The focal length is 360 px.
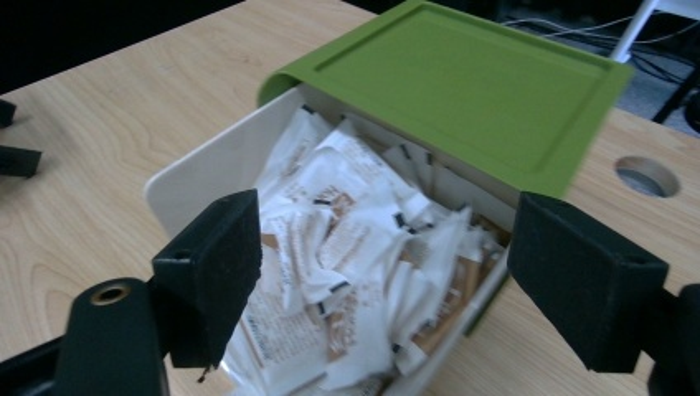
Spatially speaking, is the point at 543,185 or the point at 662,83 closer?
the point at 543,185

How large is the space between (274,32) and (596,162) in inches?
15.90

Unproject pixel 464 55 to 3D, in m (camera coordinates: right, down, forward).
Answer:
(0.065, -0.080, 0.199)

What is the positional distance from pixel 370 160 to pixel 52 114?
0.357m

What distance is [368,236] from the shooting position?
165 mm

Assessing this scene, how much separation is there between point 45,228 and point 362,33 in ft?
0.906

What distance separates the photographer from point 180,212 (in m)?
0.174

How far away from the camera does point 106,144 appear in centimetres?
33.2

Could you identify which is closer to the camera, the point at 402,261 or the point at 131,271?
the point at 402,261

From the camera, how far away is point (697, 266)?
255 millimetres

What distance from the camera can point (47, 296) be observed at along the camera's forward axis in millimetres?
238

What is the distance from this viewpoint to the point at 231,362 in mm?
158

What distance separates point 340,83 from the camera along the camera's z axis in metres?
0.179

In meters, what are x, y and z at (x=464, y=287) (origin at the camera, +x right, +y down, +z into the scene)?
(0.049, 0.038, 0.151)

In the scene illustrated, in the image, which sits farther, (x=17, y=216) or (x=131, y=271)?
(x=17, y=216)

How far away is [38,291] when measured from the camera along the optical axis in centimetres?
24.1

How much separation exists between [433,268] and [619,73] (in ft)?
0.463

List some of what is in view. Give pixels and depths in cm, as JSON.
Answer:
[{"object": "packets", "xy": [347, 273], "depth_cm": 16.9}, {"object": "green lid", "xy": [461, 91], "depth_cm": 17.6}]
